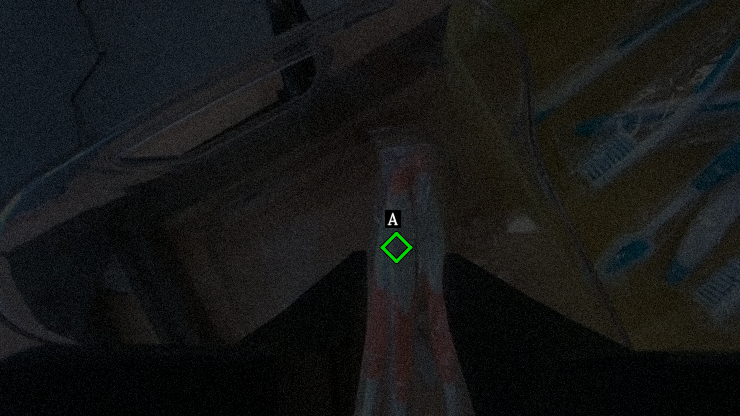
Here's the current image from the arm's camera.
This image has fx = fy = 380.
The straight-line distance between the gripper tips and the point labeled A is 0.067 meters.
